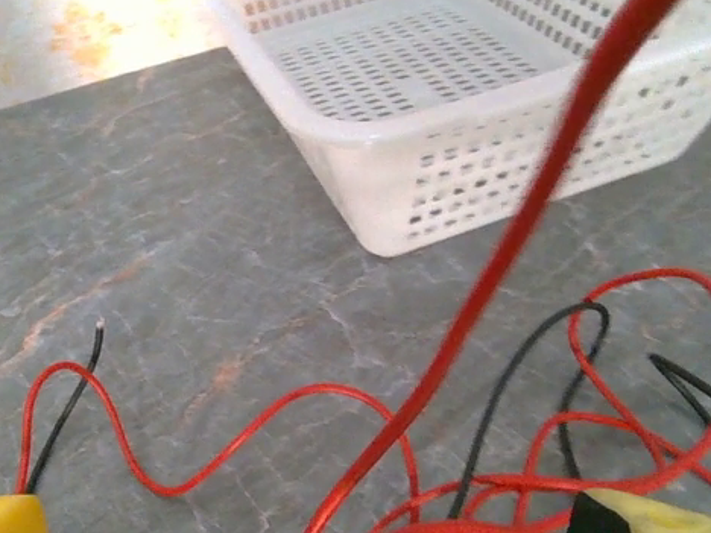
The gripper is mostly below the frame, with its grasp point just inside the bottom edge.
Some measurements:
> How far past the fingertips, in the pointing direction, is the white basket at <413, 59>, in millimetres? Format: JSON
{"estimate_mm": 411}
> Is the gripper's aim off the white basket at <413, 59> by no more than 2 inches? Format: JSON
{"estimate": false}
